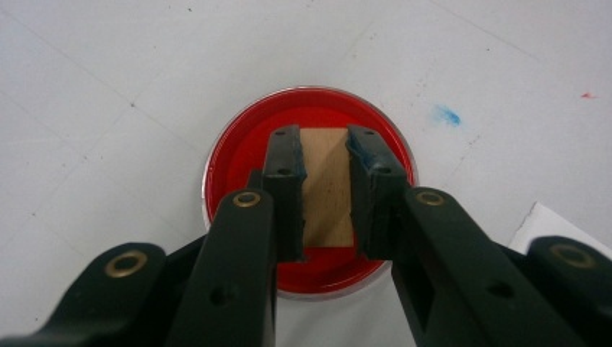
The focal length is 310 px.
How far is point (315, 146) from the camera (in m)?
0.105
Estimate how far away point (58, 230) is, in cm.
12.8
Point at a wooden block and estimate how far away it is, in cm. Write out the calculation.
Pixel: (325, 188)
Endpoints: (325, 128), (328, 247)
Span in the image = √((328 - 325)² + (247 - 128)²) = 119 px
Actual span ≈ 3.9 cm
Distance = focal length × actual span / span in the image = 310 × 3.9 / 119 = 10.2 cm
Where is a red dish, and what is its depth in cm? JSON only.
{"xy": [309, 106], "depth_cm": 12.3}
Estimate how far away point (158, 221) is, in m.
0.128
